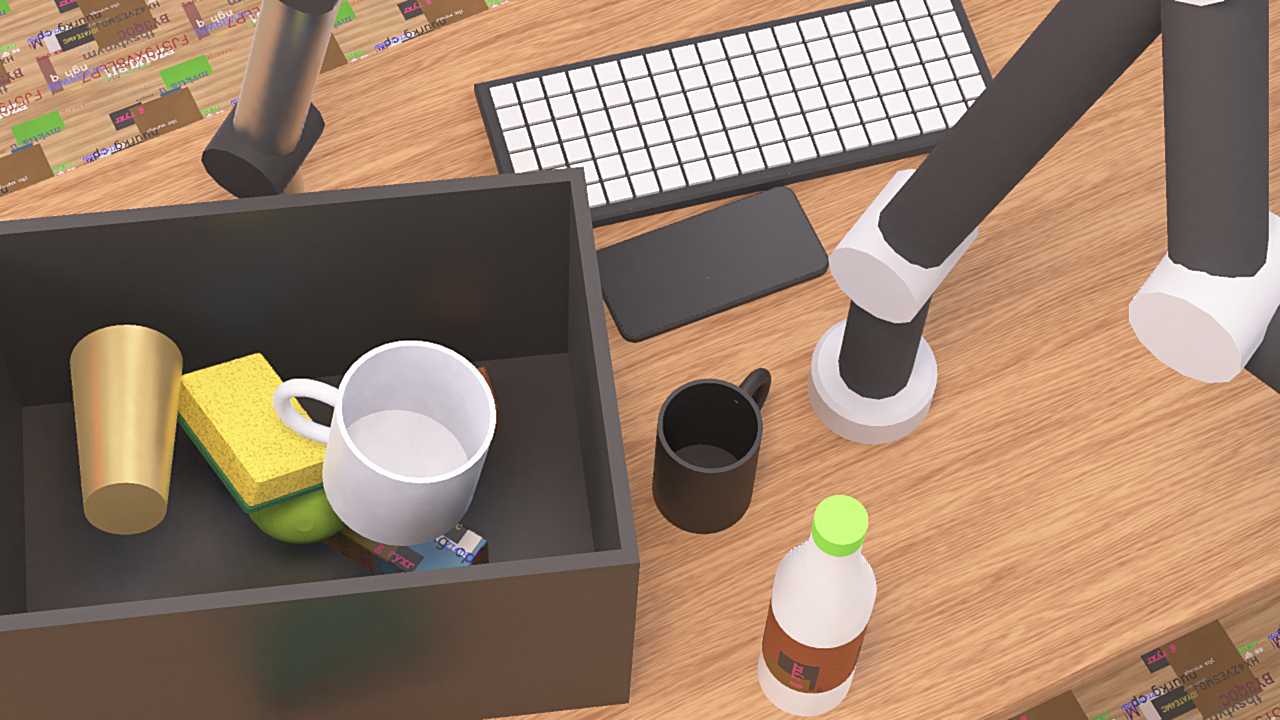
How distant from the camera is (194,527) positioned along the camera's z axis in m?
1.673

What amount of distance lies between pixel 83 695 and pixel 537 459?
350 millimetres

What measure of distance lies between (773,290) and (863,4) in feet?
0.801

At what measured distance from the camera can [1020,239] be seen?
5.899 ft

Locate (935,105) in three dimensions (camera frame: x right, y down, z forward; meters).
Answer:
(0.208, -0.179, 1.829)

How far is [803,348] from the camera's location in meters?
1.752

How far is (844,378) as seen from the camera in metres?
1.698

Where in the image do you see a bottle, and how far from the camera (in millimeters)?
[818, 613], 1496 millimeters

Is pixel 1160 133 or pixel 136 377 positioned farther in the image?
pixel 1160 133

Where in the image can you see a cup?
[125, 424]

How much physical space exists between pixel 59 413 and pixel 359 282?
0.238 metres

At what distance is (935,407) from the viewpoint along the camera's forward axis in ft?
5.690

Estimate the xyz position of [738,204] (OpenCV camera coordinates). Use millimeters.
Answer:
(68, -108, 1794)

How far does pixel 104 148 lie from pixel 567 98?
0.961 m

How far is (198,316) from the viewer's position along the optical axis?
5.364 feet

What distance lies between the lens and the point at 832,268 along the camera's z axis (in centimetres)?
157.1

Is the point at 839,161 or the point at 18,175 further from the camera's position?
the point at 18,175

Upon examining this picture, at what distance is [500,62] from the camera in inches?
72.98
